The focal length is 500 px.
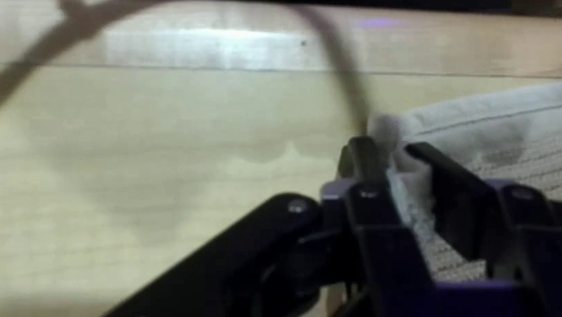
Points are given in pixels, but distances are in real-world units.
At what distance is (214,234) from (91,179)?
42mm

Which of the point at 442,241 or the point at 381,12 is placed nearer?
the point at 442,241

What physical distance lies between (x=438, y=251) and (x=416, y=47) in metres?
0.072

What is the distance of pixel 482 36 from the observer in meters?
0.178

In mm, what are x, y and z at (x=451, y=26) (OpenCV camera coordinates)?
(62, -48, 177)

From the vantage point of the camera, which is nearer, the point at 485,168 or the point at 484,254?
the point at 484,254

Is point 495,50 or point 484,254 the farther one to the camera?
point 495,50

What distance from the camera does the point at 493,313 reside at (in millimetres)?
90

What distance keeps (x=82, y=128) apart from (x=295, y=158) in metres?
0.068

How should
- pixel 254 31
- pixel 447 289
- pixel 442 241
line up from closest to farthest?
pixel 447 289 → pixel 442 241 → pixel 254 31

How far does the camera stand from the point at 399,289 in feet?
0.284

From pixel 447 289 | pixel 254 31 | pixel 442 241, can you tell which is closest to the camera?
pixel 447 289

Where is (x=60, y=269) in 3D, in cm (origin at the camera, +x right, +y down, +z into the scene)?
(-6.8, 3.4, 16.1)

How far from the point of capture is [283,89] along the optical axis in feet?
0.550

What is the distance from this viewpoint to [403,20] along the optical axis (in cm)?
17.5

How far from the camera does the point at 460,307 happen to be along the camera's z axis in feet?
0.295

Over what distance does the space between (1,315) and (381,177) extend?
0.121 meters

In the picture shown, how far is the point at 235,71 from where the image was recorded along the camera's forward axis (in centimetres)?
16.5

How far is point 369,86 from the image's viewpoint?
0.172 metres

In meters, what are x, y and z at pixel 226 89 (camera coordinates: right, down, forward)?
(-0.018, -0.023, 0.165)

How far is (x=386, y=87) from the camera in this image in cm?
17.3

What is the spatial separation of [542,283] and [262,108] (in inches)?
4.04

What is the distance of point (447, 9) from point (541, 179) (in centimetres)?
87.9
